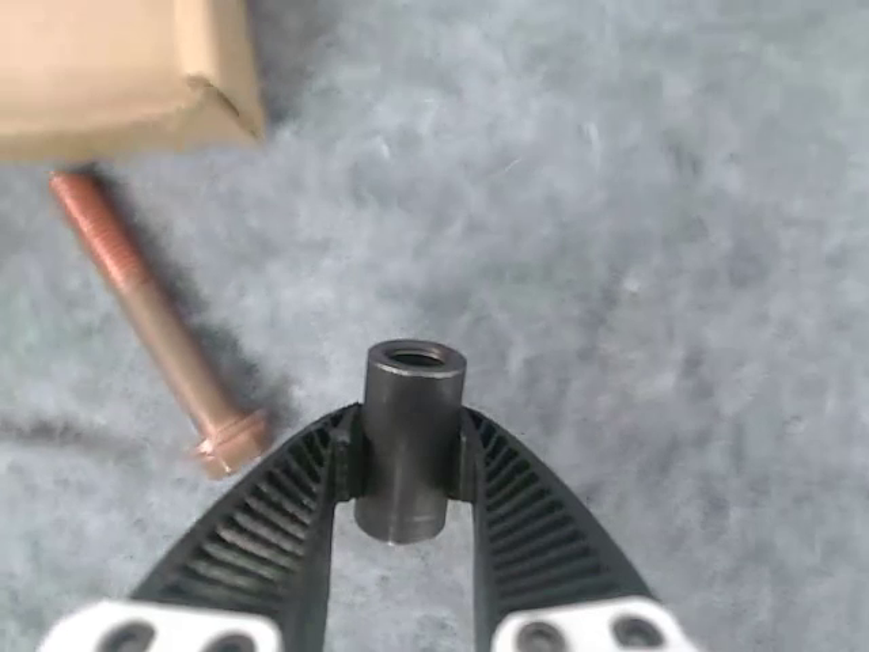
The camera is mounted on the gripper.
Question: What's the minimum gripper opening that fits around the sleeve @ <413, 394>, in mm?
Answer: 19 mm

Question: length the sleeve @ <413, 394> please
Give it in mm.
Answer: 41 mm

